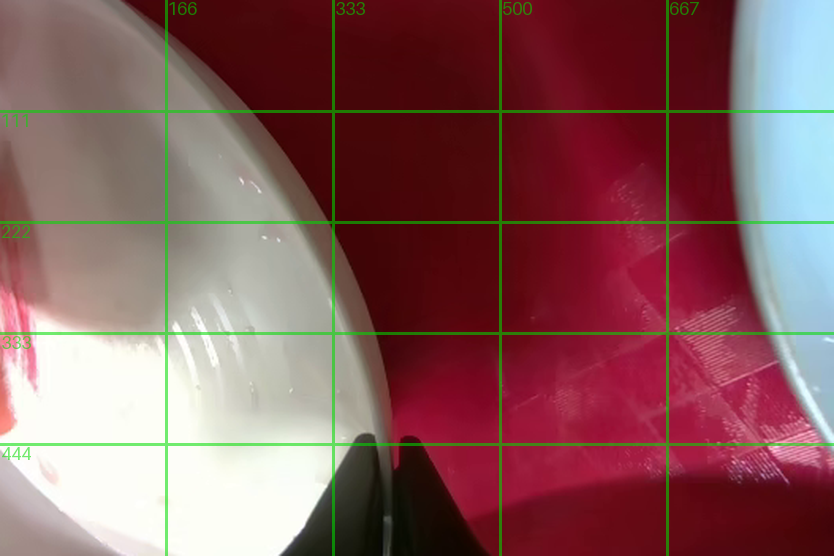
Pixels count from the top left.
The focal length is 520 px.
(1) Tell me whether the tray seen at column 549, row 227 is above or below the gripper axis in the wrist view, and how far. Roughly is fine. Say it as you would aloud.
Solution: Up: four centimetres.
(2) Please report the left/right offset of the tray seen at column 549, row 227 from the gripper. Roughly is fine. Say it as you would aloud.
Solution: Right: three centimetres.
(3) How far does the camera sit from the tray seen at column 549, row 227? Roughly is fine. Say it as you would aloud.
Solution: Nine centimetres.
